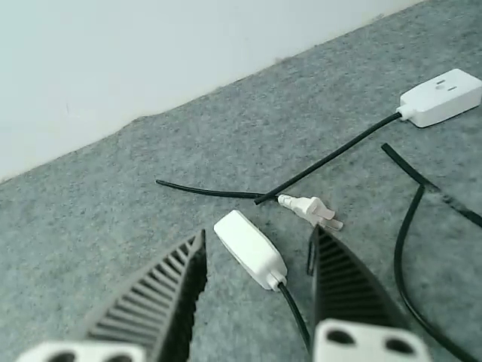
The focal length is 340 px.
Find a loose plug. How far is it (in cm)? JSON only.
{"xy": [309, 210], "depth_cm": 22.0}
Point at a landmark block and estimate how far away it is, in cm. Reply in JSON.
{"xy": [443, 97], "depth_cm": 24.4}
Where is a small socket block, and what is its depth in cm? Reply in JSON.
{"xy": [249, 250], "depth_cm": 20.4}
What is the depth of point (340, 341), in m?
0.073
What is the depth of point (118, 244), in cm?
28.7
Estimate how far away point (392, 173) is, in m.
0.240
